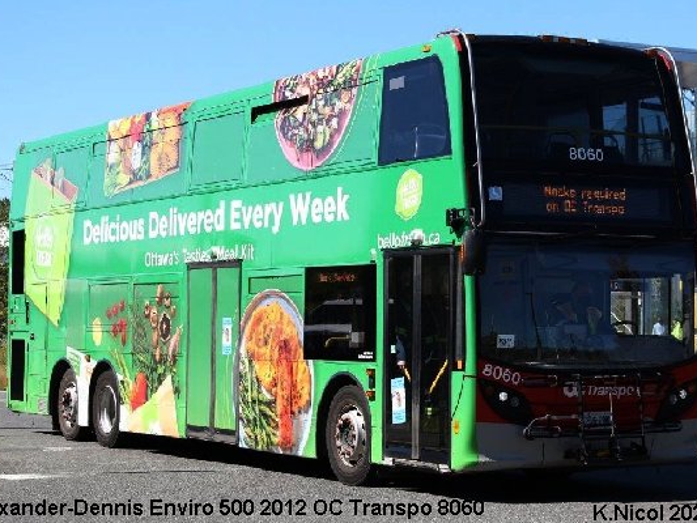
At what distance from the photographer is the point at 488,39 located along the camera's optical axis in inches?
556

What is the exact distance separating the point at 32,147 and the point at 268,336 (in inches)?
313

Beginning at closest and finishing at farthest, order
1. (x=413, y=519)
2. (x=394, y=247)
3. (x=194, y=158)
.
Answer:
(x=413, y=519) < (x=394, y=247) < (x=194, y=158)

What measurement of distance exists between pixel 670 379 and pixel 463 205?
2471 mm

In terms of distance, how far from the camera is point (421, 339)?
14.2m

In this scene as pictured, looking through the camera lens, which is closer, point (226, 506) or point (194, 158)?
point (226, 506)

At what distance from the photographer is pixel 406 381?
14.4 metres

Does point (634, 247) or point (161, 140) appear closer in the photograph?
point (634, 247)

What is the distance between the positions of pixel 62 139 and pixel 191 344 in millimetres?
5250

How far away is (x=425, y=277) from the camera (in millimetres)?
14218

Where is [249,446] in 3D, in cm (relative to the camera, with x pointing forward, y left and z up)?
(1714, 105, -195)

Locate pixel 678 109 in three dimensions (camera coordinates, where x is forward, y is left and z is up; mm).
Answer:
(14816, -3012, 1393)

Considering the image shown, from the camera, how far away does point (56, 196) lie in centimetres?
2248

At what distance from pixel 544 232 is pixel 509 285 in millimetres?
557

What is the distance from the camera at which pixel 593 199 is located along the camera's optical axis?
14.1 metres

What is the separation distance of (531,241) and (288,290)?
143 inches

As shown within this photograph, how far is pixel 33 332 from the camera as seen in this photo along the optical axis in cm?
2283

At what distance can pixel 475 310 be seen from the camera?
13.5m

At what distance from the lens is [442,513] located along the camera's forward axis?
12889mm

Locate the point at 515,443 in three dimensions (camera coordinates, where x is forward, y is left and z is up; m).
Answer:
(13.56, -1.40, -1.52)

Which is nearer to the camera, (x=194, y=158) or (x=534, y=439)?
(x=534, y=439)

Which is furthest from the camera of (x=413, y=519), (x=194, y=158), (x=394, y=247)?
(x=194, y=158)

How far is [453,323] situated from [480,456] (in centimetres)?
115
